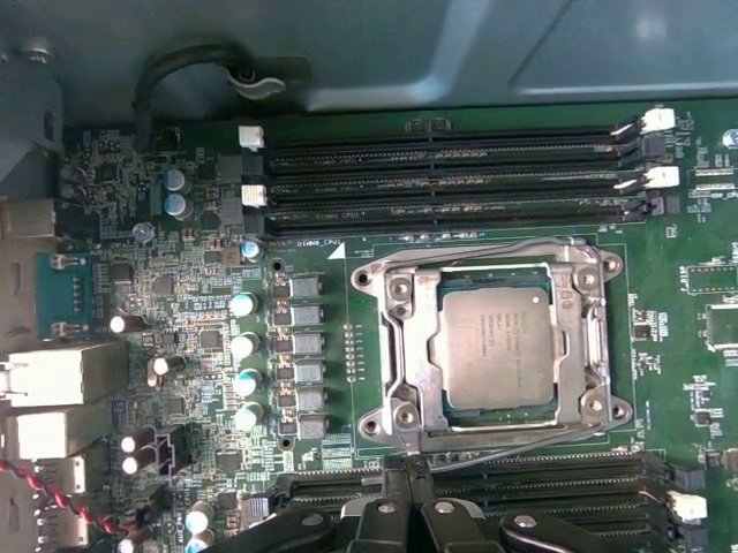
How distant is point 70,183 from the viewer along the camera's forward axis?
0.168 metres

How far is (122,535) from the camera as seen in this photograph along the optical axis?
6.29 inches

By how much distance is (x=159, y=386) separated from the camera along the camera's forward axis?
0.555ft

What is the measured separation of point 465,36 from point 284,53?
55mm

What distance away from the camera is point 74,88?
144mm

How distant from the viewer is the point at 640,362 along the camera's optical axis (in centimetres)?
17.3

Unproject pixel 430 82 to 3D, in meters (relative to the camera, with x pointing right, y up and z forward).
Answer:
(0.022, 0.071, 0.161)

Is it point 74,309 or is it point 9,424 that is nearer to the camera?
point 9,424

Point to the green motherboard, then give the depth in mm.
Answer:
(174, 255), 171 mm

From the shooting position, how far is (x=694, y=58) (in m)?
0.149

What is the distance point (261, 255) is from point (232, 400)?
5.5 centimetres

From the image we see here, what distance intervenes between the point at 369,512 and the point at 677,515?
0.406 ft

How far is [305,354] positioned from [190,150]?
3.49 inches

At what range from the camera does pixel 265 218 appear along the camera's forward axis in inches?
6.10

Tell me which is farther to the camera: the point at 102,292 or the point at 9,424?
the point at 102,292

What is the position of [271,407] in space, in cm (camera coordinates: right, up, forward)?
(-3.7, -4.7, 17.0)

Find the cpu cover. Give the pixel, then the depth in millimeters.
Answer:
(427, 381), 164 millimeters

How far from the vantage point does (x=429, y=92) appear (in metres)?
0.167
